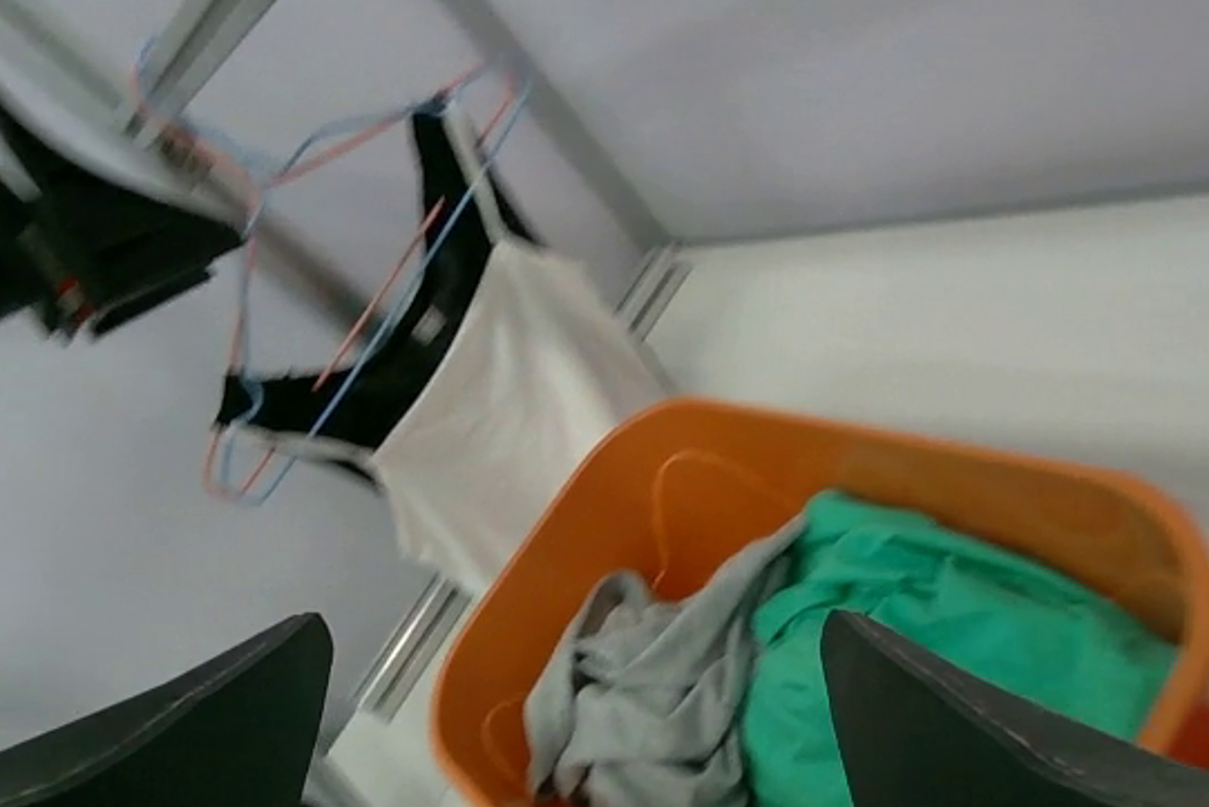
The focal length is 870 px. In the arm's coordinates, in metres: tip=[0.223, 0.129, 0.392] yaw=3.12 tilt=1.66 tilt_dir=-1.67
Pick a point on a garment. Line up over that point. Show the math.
Garment: pixel (631, 711)
Where the gripper would land: below the image
Error right in the image ~ -0.154 m
Error up in the image ~ 0.180 m
Image right, in the arm's axes = (cos(yaw), sin(yaw)) = (cos(3.12), sin(3.12)) = (-1.000, 0.022)
Image up, in the arm's axes = (-sin(yaw), cos(yaw)) = (-0.022, -1.000)
Move = error right * image right + error up * image up = -0.154 * (-1.000, 0.022) + 0.180 * (-0.022, -1.000) = (0.150, -0.183) m
Goal = tip + move = (0.223, 0.129) + (0.150, -0.183) = (0.373, -0.054) m
Length of the move = sqrt(0.150**2 + (-0.183)**2) = 0.237 m
Lined up before moving (within 0.02 m)? 0.237 >= 0.02, so no
